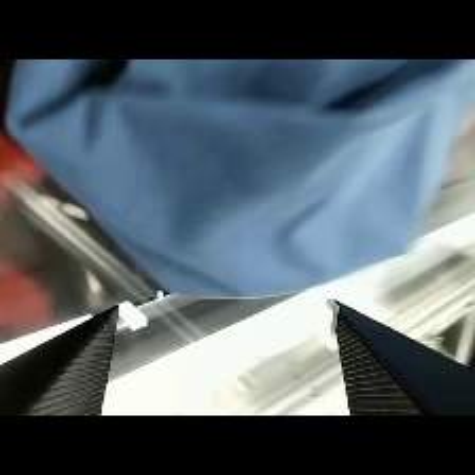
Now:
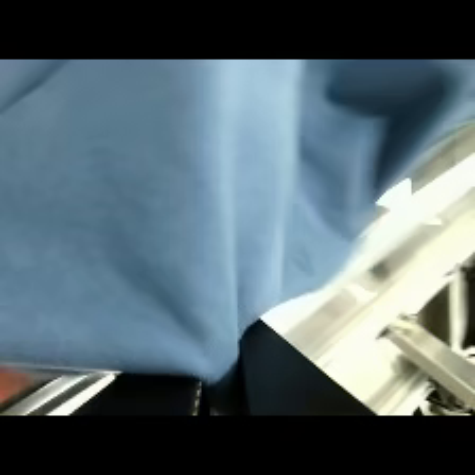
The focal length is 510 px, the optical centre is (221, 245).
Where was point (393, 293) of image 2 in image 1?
[425, 311]
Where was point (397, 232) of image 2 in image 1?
[448, 250]
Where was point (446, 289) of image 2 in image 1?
[464, 317]
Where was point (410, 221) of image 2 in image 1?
[461, 242]
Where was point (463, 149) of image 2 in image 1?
out of view
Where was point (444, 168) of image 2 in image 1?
out of view
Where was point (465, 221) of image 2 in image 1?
out of view
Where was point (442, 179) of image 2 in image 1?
out of view
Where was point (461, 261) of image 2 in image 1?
out of view
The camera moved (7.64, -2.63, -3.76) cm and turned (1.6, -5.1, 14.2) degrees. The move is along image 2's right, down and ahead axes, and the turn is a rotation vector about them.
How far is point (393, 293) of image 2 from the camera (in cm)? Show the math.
Match in image 1: (425, 311)
Lens distortion: small
With the camera's turn undone = (425, 311) rotated by (-1.6, 5.1, -14.2) degrees = (492, 268)
Shift in x = 492 - 393 = 99 px
Pixels from centre = 492 - 221 = 271 px
Depth = (focal length * move right - pixels from centre * move ahead) / shift = (510 * 7.64 - 271 * (-3.76)) / 99 = (3896.4 - (-1018.96)) / 99 = 4915.36 / 99 = 49.7 cm
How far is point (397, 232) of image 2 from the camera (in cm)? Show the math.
Match in image 1: (448, 250)
Lens distortion: small
With the camera's turn undone = (448, 250) rotated by (-1.6, 5.1, -14.2) degrees = (500, 201)
Shift in x = 500 - 397 = 103 px
Pixels from centre = 500 - 221 = 279 px
Depth = (focal length * move right - pixels from centre * move ahead) / shift = (510 * 7.64 - 279 * (-3.76)) / 103 = (3896.4 - (-1049.04)) / 103 = 4945.44 / 103 = 48.0 cm
